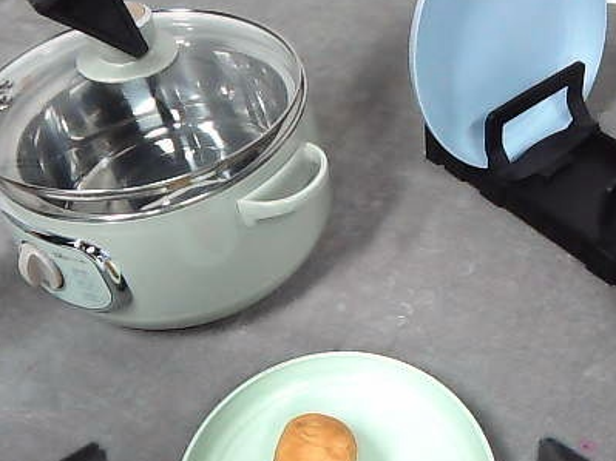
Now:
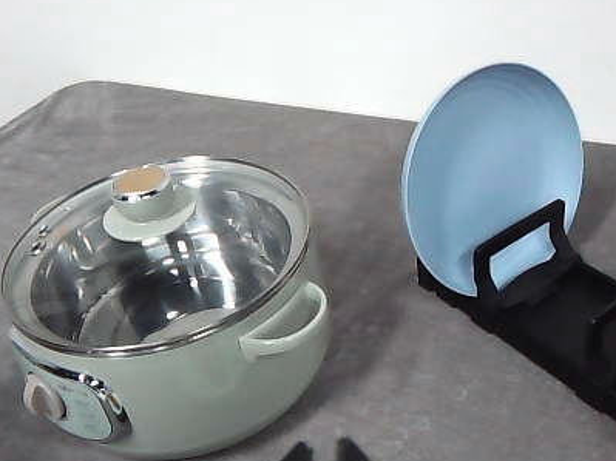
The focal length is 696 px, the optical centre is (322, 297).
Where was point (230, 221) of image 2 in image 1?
[224, 88]
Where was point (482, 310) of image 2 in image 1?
[492, 183]
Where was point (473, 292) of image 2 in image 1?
[483, 163]
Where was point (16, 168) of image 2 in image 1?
[0, 39]
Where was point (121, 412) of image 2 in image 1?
[120, 281]
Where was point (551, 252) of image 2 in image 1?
[568, 120]
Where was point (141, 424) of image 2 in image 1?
[141, 292]
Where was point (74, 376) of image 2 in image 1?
[70, 243]
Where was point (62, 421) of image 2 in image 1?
[60, 291]
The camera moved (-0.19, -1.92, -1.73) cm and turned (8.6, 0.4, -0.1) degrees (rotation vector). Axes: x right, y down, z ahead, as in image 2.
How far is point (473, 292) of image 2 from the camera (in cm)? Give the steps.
Same point in image 1: (483, 163)
Lens distortion: small
Corrected for the turn = (483, 163) rotated by (-8.6, -0.4, 0.1) degrees = (475, 269)
Parallax in y = 269 - 292 = -23 px
Pixels from centre = 269 - 297 = -28 px
Depth = (focal length · move down - pixels from centre · move ahead) / parallax = (696 · (-1.92) - (-28) · (-1.73)) / (-23) = (-1336.32 - 48.44) / (-23) = -1384.76 / (-23) = 60.2 cm
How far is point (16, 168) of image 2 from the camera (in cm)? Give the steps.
Same point in image 1: (0, 39)
Lens distortion: small
Corrected for the turn = (0, 39) rotated by (-8.6, -0.4, 0.1) degrees = (8, 151)
Parallax in y = 151 - 168 = -17 px
Pixels from centre = 151 - 297 = -146 px
Depth = (focal length · move down - pixels from centre · move ahead) / parallax = (696 · (-1.92) - (-146) · (-1.73)) / (-17) = (-1336.32 - 252.58) / (-17) = -1588.9 / (-17) = 93.5 cm
